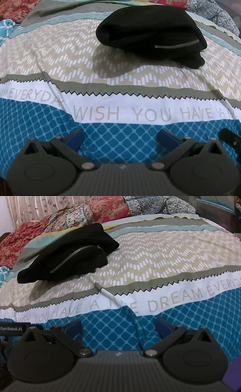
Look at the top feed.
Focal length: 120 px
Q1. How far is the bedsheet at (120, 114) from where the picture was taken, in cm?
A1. Roughly 15.4 cm.

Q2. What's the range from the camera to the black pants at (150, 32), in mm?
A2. Roughly 170 mm from the viewpoint.

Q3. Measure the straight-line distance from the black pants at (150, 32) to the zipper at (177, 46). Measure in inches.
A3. 2.1 in

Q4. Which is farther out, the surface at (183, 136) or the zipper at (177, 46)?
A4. That would be the zipper at (177, 46).

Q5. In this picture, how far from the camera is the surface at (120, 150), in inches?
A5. Depth: 4.9 in.

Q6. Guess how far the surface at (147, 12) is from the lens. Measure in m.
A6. I'd estimate 0.176 m.

